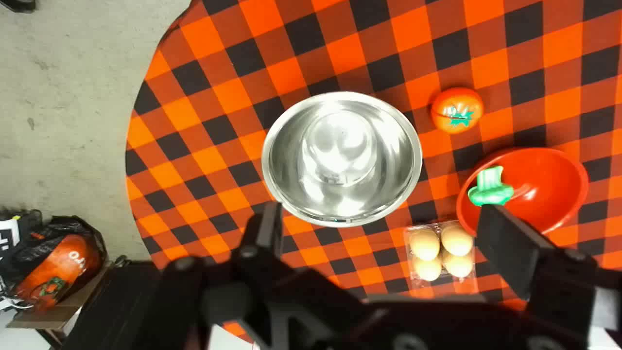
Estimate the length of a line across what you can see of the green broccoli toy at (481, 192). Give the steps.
Actual size ≈ 5.3 cm
Edge pixels: (470, 199), (502, 182)
Size in pixels = √((502 - 470)² + (199 - 182)²) = 36 px
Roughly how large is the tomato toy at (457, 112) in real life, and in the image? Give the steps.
Actual size ≈ 5.6 cm
Edge pixels: (449, 89), (464, 130)
Size in pixels = √((464 - 449)² + (130 - 89)²) = 44 px
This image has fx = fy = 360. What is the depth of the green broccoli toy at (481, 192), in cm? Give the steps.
Distance from the camera = focal length × actual size / size in pixels = 360 × 5.3 / 36 = 53.0 cm
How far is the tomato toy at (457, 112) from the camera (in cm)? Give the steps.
Distance from the camera = focal length × actual size / size in pixels = 360 × 5.6 / 44 = 45.8 cm
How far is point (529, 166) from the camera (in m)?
0.509
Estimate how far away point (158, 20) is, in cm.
119.7
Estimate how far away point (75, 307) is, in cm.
165.1
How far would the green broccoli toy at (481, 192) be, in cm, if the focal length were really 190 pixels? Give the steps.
Distance from the camera = focal length × actual size / size in pixels = 190 × 5.3 / 36 = 28.0 cm
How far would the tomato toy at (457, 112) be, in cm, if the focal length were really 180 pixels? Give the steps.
Distance from the camera = focal length × actual size / size in pixels = 180 × 5.6 / 44 = 22.9 cm
